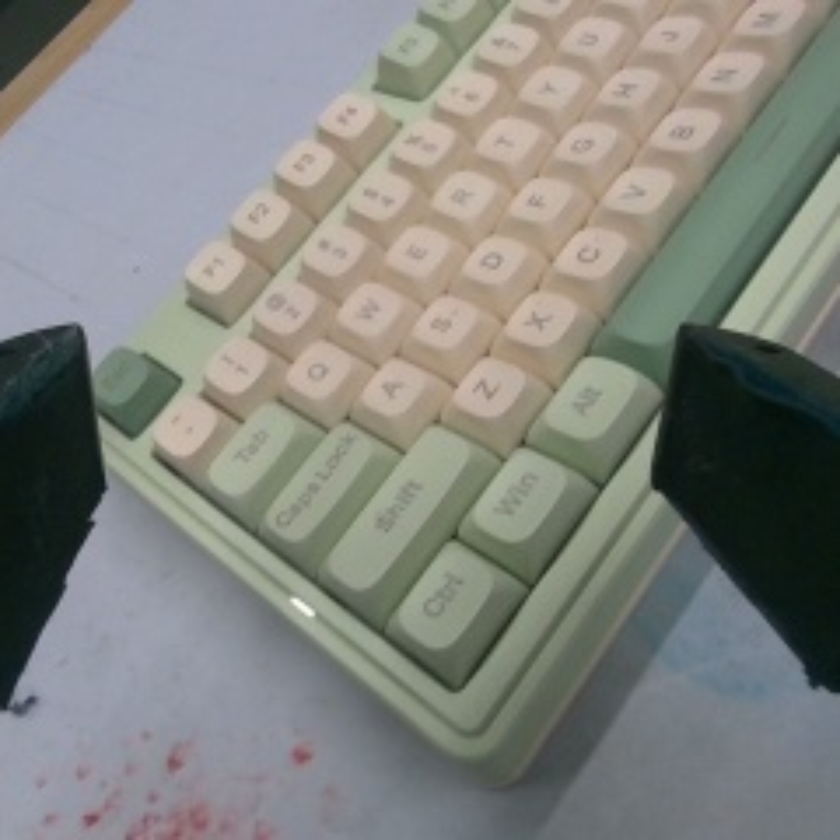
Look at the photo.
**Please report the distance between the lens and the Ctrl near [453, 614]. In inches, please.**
Around 5.3 in

